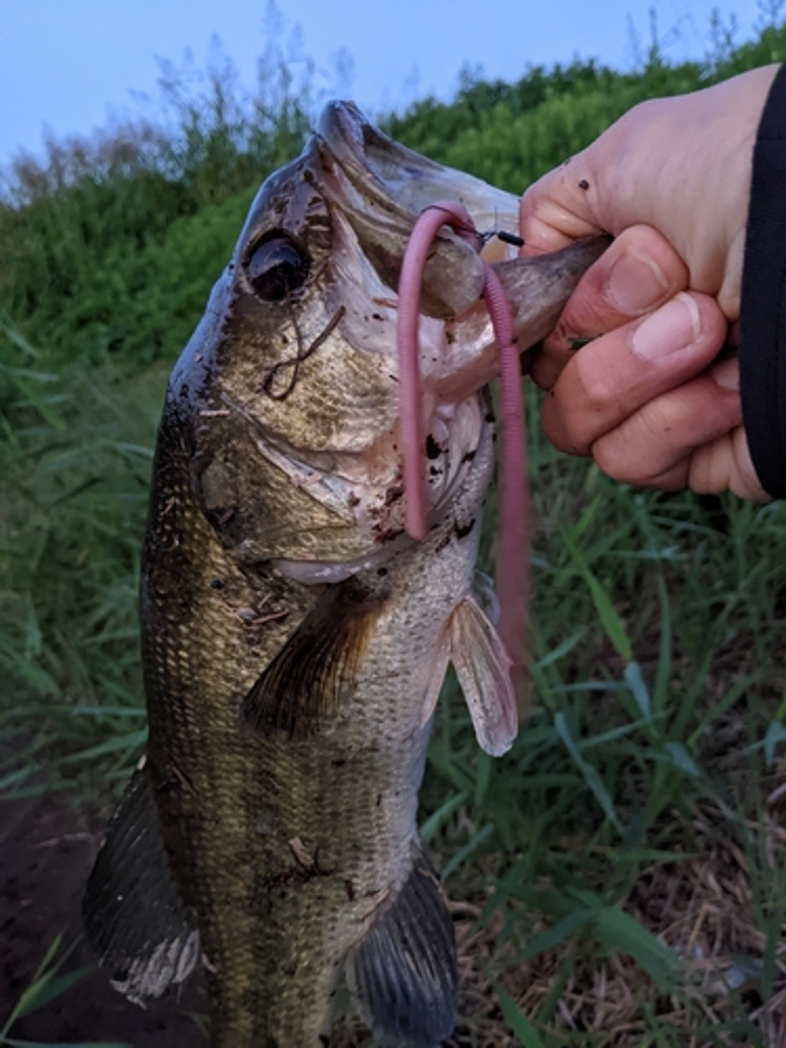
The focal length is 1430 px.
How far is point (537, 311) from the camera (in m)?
0.350
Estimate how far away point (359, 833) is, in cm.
41.5
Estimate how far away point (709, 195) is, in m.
0.345
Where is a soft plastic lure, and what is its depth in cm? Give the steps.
Pixel: (510, 424)
Endpoints: (426, 210), (522, 701)
Span in pixels = √((522 - 426)² + (701 - 210)²) = 500 px
True span ≈ 11.8 cm
Depth = focal length · true span / span in pixels = 1430 · 11.8 / 500 = 33.7 cm
